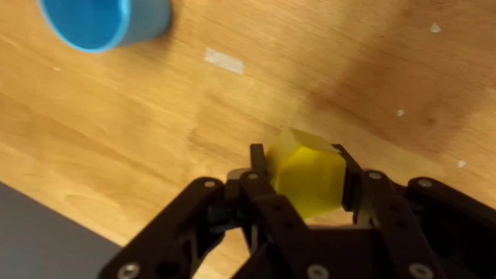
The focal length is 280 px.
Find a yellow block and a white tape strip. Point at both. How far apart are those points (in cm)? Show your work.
Yellow block: at (314, 178), depth ~ 14.0 cm
White tape strip: at (224, 61), depth ~ 28.5 cm
Gap in the image plane ~ 11.4 cm
Depth gap = 28.5 - 14.0 = 14.5 cm
Total distance = sqrt(gap in the image plane**2 + depth gap**2) = sqrt(11.4**2 + 14.5**2) = 18.4 cm
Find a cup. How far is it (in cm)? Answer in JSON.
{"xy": [149, 17], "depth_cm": 25.1}
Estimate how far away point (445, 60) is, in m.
0.24
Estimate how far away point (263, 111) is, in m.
0.29
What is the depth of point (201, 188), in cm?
11.4
